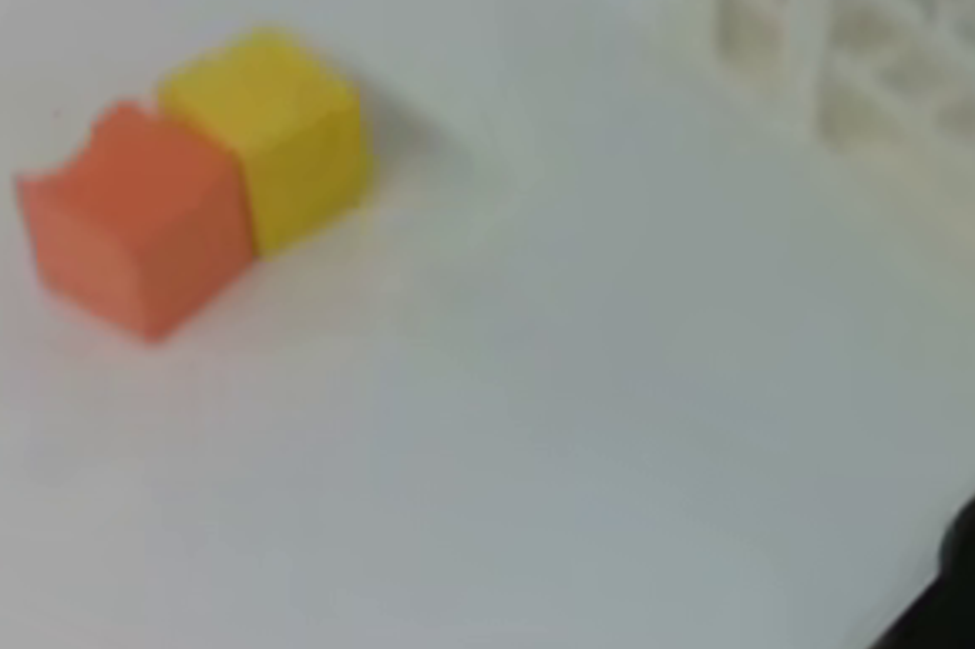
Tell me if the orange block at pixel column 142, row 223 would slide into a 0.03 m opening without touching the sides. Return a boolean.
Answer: false
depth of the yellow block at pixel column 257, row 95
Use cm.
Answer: ~48.6 cm
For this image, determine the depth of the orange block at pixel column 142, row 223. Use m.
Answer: ~0.454 m
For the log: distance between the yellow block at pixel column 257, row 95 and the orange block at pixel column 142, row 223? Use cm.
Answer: ~4.9 cm
